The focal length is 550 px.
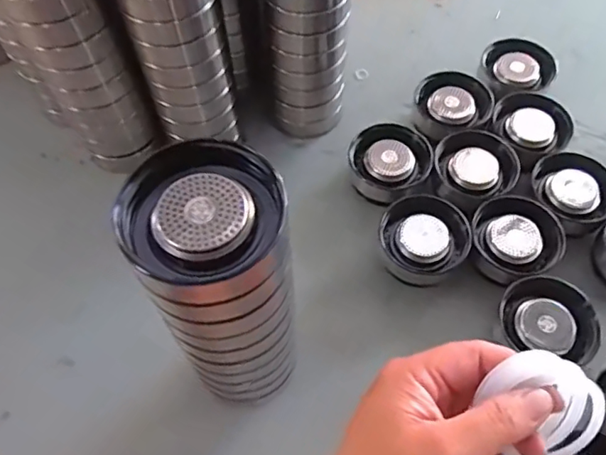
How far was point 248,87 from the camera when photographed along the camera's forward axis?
20.20 inches

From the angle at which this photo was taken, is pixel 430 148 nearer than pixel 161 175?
No

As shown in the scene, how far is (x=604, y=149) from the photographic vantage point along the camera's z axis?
0.49m

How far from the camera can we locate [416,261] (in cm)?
41.7

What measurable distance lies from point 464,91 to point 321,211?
17.1 cm

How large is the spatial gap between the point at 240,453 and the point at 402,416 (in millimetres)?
152

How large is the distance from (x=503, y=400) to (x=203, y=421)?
0.666 ft

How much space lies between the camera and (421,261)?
41.5 cm

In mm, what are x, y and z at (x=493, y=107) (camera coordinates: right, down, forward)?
(167, -105, 477)

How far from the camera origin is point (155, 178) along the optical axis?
237 mm

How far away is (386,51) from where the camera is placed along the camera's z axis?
0.56 metres

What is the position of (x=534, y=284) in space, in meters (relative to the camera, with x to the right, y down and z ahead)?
(0.166, 0.041, 0.391)

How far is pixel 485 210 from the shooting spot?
42.3 cm

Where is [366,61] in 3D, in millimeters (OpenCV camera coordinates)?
(63, -166, 547)

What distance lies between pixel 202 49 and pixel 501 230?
10.23 inches

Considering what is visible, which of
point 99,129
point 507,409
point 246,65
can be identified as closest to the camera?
point 507,409

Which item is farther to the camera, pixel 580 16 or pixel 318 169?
pixel 580 16

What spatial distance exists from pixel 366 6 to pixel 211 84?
239 mm

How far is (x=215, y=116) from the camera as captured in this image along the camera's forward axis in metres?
0.45

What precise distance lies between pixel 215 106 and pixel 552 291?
0.29 m

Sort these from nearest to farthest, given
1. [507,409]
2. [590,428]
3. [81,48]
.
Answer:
[507,409] < [590,428] < [81,48]

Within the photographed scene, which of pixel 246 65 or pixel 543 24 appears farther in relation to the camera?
pixel 543 24

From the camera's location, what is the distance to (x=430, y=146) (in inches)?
17.80
